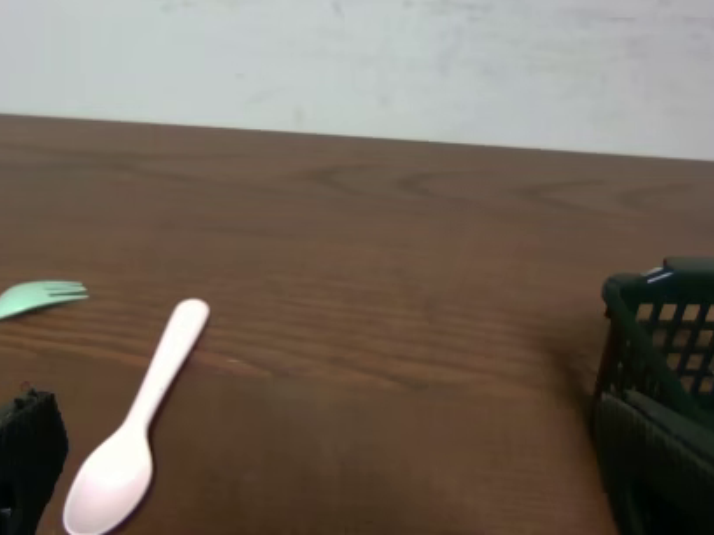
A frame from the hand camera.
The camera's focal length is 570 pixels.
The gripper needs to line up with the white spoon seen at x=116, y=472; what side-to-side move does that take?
left 9.5 centimetres
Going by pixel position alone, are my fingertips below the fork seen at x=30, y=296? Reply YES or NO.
YES
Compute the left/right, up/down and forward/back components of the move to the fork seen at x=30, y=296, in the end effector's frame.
left 18.6 centimetres, then down 13.1 centimetres, then forward 23.4 centimetres
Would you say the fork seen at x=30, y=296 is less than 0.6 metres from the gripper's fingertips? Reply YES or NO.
YES
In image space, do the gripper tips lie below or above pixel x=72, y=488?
above
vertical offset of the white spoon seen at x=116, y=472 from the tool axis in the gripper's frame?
down 14.9 centimetres
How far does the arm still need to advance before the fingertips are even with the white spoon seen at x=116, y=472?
11.4 centimetres
